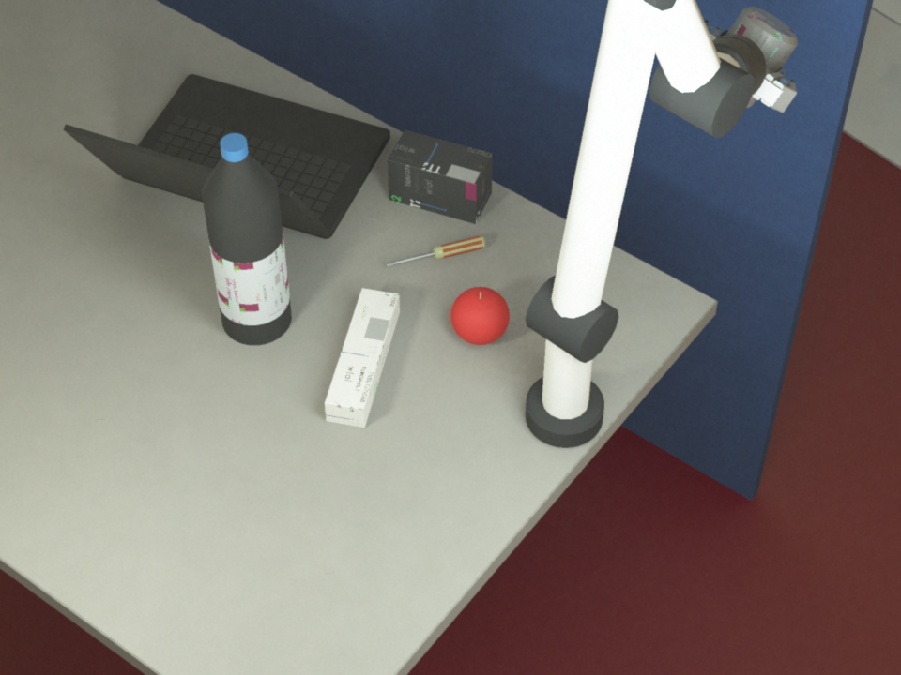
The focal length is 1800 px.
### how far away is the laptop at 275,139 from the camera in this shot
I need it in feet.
About 8.0 ft.

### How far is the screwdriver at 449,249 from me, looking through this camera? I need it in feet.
About 7.6 ft.

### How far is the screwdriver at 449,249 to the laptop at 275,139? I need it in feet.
About 1.0 ft.

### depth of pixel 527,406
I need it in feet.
About 7.0 ft.

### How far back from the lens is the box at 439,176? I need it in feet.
About 7.6 ft.

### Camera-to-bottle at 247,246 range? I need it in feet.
About 6.9 ft.

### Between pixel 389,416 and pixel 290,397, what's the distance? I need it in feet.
About 0.4 ft.

